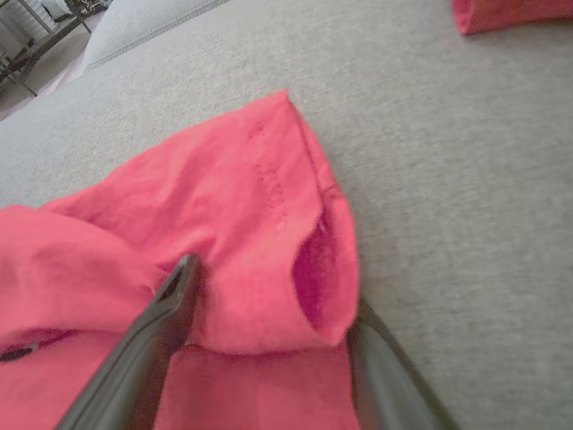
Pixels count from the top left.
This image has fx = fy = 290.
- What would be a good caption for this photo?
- A robot's gripper reaches for crumpled fabric lying on a grey upholstered surface.
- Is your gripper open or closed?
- It's open.
- The red cloth seen at (242, 197) vs the spot at (394, 83): is the first one nearer the camera? Reply YES or NO.
- YES.
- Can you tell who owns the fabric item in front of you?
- No, I can't tell from the photo who owns it.
- How far does the spot at (376, 251) lie from the point of view of this shot?
- 9.7 centimetres.
